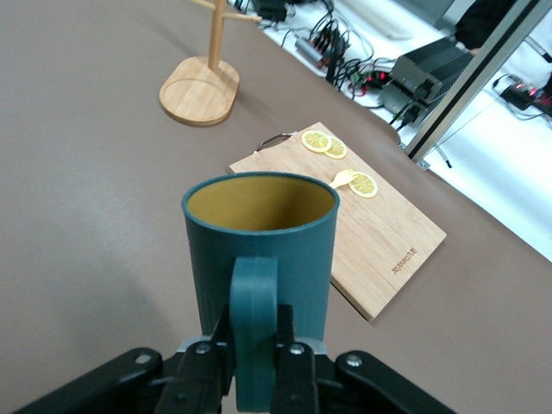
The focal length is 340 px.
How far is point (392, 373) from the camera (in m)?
0.10
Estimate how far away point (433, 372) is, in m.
0.46
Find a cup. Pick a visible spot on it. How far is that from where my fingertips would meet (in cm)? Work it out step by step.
Where the fingertips would meet: pixel (257, 337), depth ≈ 16.4 cm
Cup: pixel (244, 260), depth ≈ 13.2 cm
Forward = object depth - fingertip depth = 13.2 - 16.4 = -3.2 cm
Right of the fingertips ≈ -0.3 cm
Down from the fingertips ≈ -4.2 cm
Straight-line distance = √(forward² + right² + down²) = √((-3.2)² + (-0.3)² + (-4.2)²) = 5.3 cm
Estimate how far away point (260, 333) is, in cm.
12.3
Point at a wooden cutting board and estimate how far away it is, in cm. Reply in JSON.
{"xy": [385, 237], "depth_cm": 55.8}
